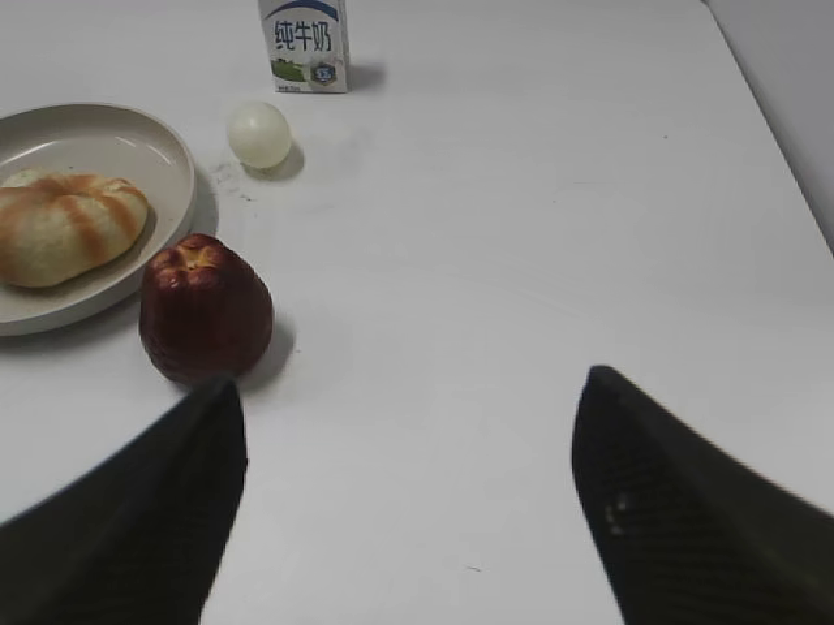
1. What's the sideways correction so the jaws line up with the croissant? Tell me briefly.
Measured left/right from the fingertips, the croissant sits 22.6 cm left.
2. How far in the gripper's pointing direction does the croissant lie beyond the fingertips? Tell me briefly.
Along the tool axis, the croissant sits beyond the tool tip by 30.7 cm.
